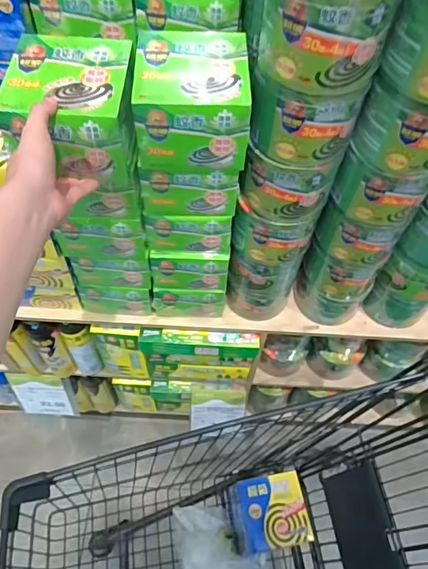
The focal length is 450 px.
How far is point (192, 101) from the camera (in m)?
0.507
